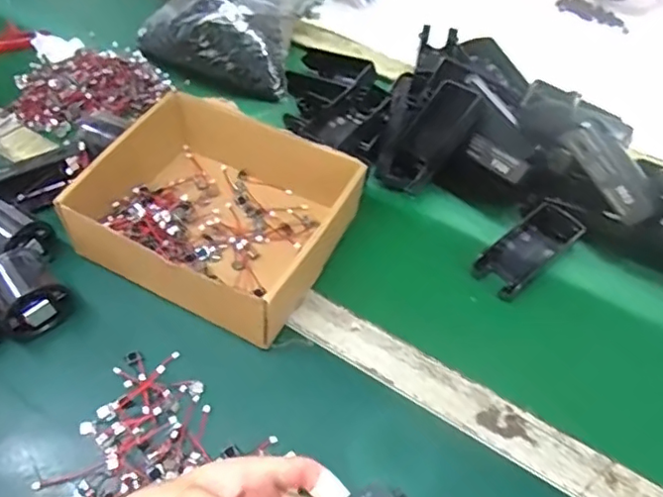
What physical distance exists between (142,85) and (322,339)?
0.375m

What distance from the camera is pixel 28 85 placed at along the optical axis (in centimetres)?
63.4

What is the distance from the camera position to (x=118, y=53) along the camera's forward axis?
67.4cm

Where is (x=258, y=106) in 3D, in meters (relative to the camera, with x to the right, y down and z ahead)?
(-0.085, -0.163, 0.661)

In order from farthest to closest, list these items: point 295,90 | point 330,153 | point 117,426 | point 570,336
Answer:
point 295,90 → point 570,336 → point 330,153 → point 117,426

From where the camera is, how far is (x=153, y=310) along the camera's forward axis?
489 millimetres

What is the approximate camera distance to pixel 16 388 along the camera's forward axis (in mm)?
473

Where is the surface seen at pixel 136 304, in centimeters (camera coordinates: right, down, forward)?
(-16.9, 4.9, 48.9)

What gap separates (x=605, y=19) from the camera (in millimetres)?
788

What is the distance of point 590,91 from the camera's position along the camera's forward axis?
0.718 m

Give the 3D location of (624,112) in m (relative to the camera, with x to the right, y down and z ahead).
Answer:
(0.332, -0.155, 0.703)

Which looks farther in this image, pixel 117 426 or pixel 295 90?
pixel 295 90

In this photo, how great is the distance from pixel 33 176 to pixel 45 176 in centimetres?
1.1

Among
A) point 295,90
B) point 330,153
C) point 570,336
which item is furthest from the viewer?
point 295,90

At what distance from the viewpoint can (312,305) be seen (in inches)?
19.98

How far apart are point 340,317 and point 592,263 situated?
9.93 inches

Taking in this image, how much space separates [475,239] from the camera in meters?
0.596

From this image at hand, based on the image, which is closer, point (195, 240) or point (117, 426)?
point (117, 426)

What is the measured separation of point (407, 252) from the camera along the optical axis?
61.7 centimetres

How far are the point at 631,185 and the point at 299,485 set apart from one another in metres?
0.397

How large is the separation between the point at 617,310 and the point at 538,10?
0.438m

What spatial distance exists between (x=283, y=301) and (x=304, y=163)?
0.156 metres

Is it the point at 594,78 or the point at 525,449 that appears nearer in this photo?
the point at 525,449
